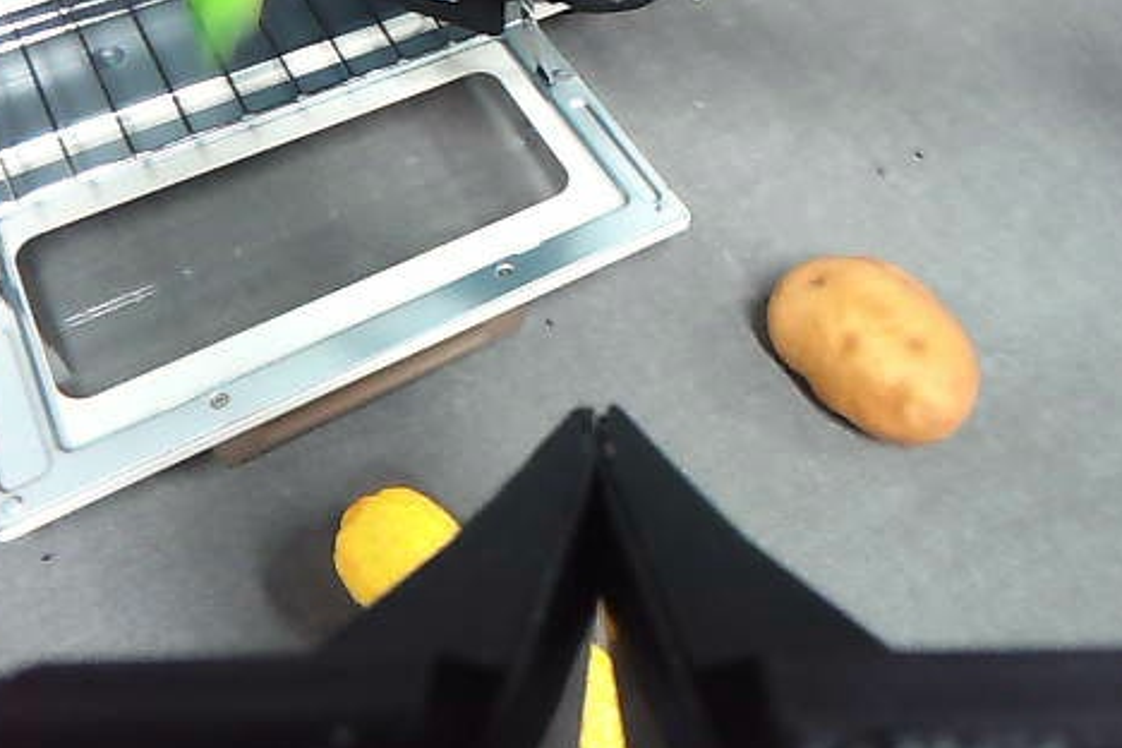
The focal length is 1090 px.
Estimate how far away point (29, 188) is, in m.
0.477
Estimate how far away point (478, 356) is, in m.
0.483
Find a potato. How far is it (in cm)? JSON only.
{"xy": [878, 348], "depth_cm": 43.2}
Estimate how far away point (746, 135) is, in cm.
56.6
